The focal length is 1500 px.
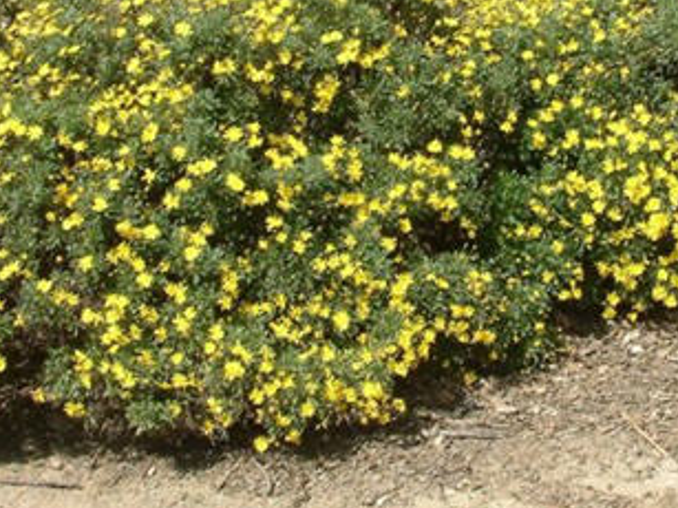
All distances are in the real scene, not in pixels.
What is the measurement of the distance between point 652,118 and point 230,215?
1.55 meters

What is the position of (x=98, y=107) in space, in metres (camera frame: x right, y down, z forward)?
(-0.80, -0.49, 5.06)

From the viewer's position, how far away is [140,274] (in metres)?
4.77

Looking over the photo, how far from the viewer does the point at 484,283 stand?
16.4ft

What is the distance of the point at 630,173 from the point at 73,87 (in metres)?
1.97

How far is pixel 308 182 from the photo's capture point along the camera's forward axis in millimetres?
4894

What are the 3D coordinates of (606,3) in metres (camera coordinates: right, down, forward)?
(1.03, -0.96, 5.66)

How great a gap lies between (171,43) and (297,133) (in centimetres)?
55

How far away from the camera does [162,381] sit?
15.4 ft

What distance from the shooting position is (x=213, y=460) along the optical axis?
488cm

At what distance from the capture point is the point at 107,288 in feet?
16.0

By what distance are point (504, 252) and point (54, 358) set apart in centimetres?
157

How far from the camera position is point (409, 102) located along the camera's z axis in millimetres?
5191

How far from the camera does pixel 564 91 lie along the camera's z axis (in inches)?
214

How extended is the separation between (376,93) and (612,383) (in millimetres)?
1289

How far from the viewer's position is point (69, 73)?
17.6 feet

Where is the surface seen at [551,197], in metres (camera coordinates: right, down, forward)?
(0.75, -0.20, 5.29)

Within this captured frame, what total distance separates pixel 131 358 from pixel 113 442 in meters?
0.44
